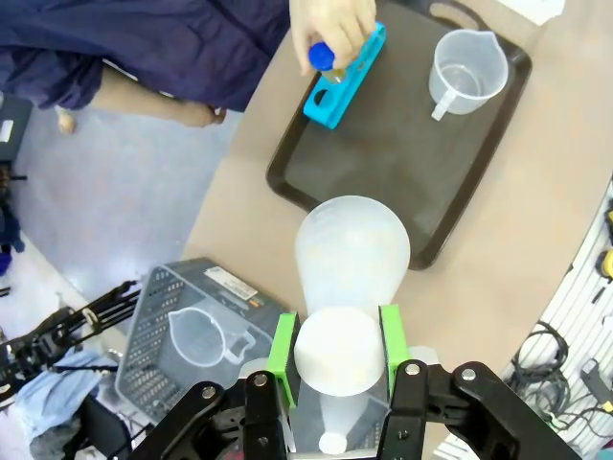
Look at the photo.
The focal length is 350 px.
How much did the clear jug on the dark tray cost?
Can't tell from the photo.

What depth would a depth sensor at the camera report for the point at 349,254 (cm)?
18.6 cm

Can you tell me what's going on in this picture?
A gripper with green-lined jaws is over a tan table with a whitish translucent container in front of it, near a dark tray, a grey basket and a person reaching toward a blue rack.

